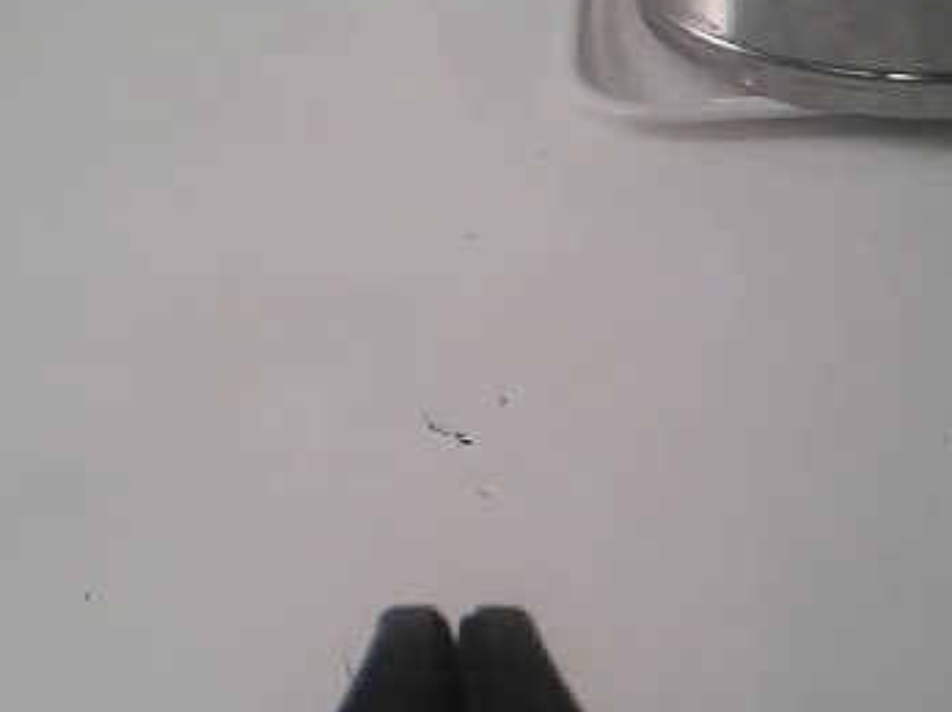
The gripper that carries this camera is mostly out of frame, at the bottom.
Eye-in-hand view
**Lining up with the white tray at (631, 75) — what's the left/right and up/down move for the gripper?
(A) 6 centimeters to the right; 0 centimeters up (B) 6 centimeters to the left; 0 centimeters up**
(A) 6 centimeters to the right; 0 centimeters up

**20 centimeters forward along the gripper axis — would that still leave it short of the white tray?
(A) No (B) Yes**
(B) Yes

